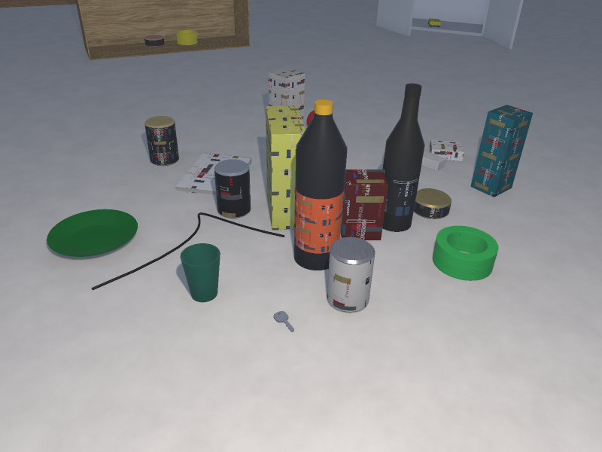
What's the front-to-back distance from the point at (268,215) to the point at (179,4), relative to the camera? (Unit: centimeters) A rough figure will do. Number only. 121
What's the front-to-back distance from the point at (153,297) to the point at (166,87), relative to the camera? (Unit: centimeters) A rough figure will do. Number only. 96
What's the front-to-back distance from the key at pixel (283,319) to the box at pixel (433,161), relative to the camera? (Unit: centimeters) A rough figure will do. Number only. 48
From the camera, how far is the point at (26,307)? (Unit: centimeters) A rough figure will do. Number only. 86
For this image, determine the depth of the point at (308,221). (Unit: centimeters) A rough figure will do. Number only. 91
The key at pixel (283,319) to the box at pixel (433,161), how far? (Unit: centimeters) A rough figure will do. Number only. 69
